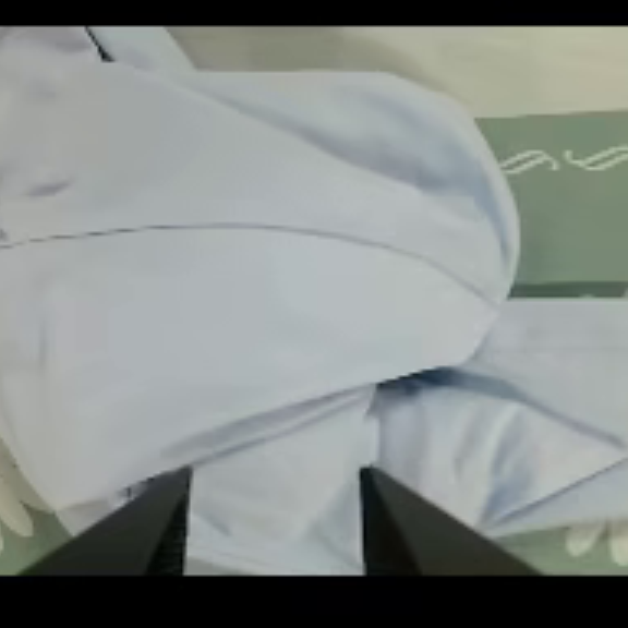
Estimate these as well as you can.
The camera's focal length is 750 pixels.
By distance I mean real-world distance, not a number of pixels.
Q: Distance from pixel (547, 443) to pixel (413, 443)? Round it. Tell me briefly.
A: Estimated: 0.06 m.
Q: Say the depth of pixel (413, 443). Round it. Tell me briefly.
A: Maybe 0.33 m.
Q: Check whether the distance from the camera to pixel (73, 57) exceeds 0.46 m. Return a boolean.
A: False
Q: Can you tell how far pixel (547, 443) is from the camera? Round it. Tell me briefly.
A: Looks like 0.33 m.
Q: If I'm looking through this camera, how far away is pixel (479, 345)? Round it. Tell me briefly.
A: Roughly 0.33 m from the viewpoint.
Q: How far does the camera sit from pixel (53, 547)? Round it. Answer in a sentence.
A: It's roughly 0.35 m from the lens.
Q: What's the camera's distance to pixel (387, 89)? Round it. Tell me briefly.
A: About 0.33 m from the camera.
